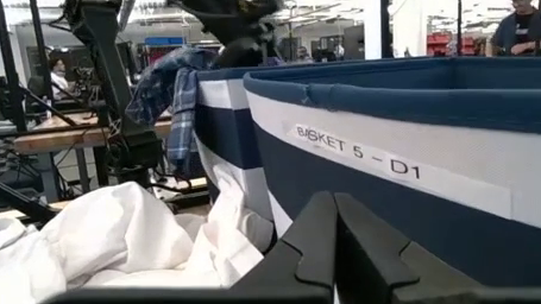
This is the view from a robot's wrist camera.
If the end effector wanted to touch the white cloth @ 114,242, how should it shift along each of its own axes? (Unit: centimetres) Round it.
Left: 20 centimetres; down: 19 centimetres; forward: 25 centimetres
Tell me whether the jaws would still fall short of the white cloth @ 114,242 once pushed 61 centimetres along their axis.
No
